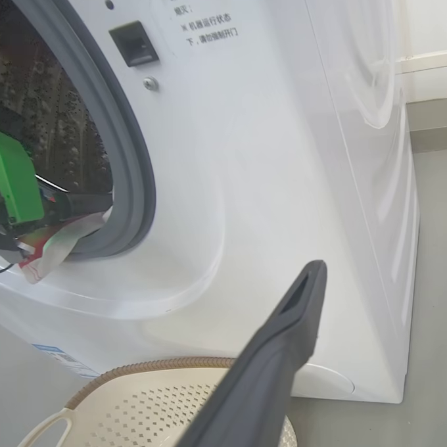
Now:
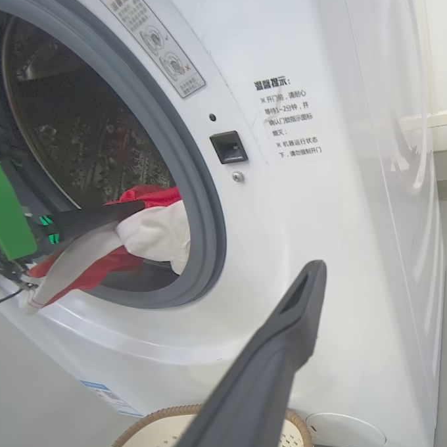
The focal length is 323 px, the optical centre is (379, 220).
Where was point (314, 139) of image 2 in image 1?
[226, 17]
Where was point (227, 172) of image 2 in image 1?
[137, 78]
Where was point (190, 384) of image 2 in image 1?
[143, 339]
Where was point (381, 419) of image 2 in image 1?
[346, 365]
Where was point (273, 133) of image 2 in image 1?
[176, 11]
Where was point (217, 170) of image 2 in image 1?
[125, 75]
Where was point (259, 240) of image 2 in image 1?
[190, 168]
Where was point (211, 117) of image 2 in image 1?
[108, 4]
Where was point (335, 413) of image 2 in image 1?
hidden
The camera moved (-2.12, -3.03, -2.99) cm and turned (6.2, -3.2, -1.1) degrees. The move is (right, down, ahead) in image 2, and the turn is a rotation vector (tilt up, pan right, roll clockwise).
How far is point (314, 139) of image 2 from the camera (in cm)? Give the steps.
Match in image 1: (226, 17)
Lens distortion: too large to triangulate
Depth ≈ 18.4 cm
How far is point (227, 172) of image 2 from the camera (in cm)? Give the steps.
Match in image 1: (137, 78)
Lens distortion: too large to triangulate
Depth ≈ 23.0 cm
